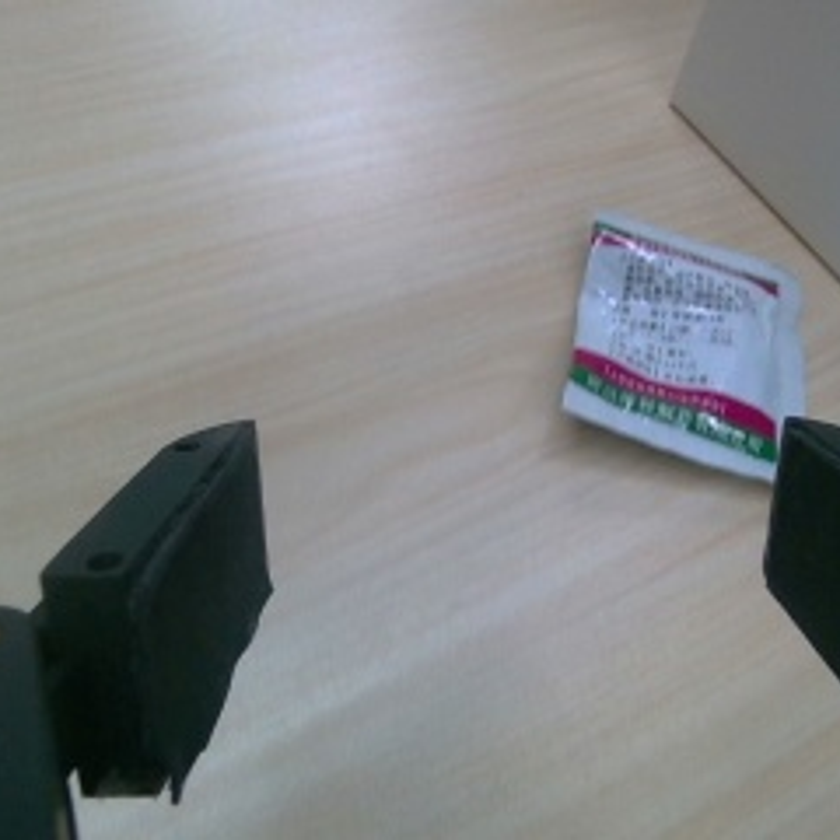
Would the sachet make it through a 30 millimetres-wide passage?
No.

